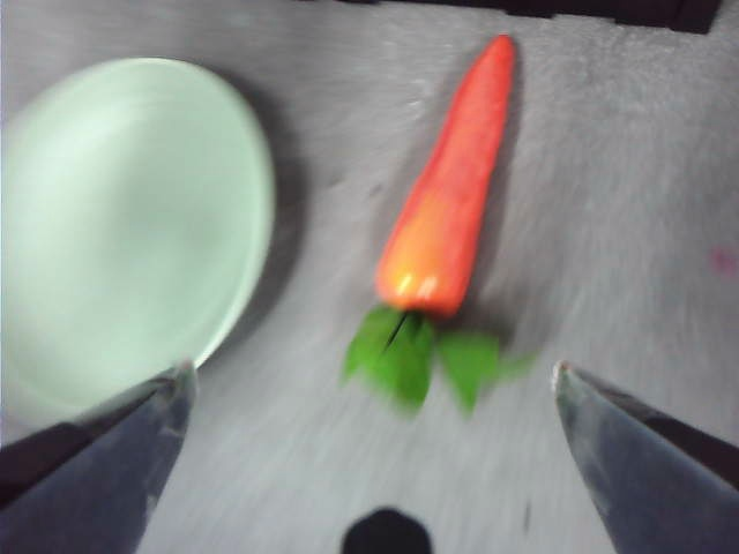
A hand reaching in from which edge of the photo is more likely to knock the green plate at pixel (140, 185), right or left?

left

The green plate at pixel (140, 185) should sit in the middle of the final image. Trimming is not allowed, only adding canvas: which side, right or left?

left

